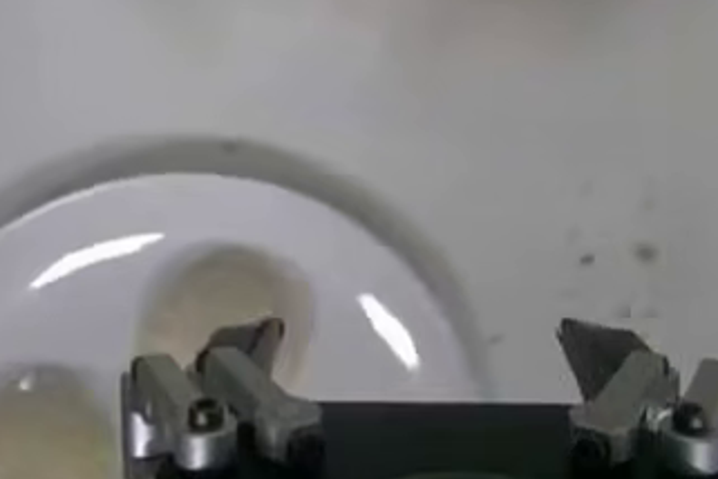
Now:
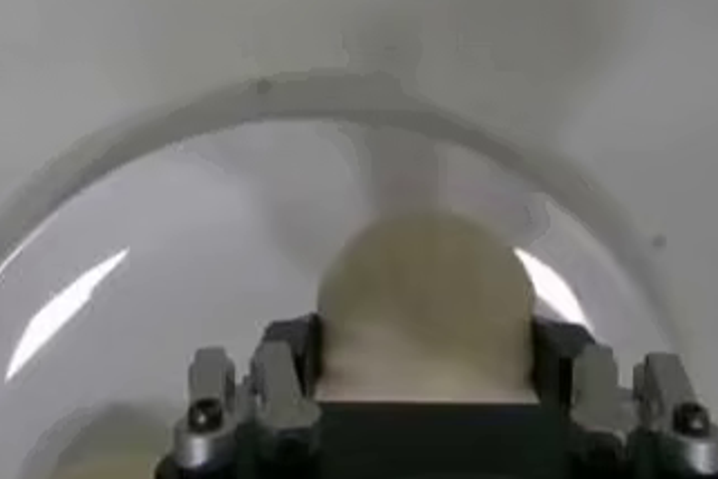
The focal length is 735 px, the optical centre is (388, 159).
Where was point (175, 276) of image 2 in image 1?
[126, 275]
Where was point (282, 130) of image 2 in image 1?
[239, 187]
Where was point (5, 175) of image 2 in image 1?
[10, 163]
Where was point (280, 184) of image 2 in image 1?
[226, 225]
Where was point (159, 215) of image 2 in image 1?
[128, 226]
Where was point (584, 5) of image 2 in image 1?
[484, 148]
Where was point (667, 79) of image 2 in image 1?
[530, 218]
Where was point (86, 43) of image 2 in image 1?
[102, 78]
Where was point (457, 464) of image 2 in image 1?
on the gripper
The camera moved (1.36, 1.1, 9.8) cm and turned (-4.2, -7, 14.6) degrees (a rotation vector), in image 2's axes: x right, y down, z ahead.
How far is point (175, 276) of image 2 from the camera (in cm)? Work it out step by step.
Same point in image 1: (126, 275)
Lens distortion: small
Without the rotation = (126, 275) rotated by (4.2, 7, -14.6) degrees = (254, 266)
Parallax in x = 254 - 175 = 79 px
Pixels from centre = 254 - 388 = -134 px
Depth = (focal length × move right - pixels from centre × move ahead) / parallax = (735 × 1.36 - (-134) × 9.8) / 79 = (999.6 - (-1313.2)) / 79 = 2312.8 / 79 = 29.3 cm
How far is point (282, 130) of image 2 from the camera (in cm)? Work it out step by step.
Same point in image 1: (239, 187)
Lens distortion: small
Without the rotation = (239, 187) rotated by (4.2, 7, -14.6) degrees = (335, 158)
Parallax in x = 335 - 282 = 53 px
Pixels from centre = 335 - 388 = -53 px
Depth = (focal length × move right - pixels from centre × move ahead) / parallax = (735 × 1.36 - (-53) × 9.8) / 53 = (999.6 - (-519.4)) / 53 = 1519 / 53 = 28.7 cm
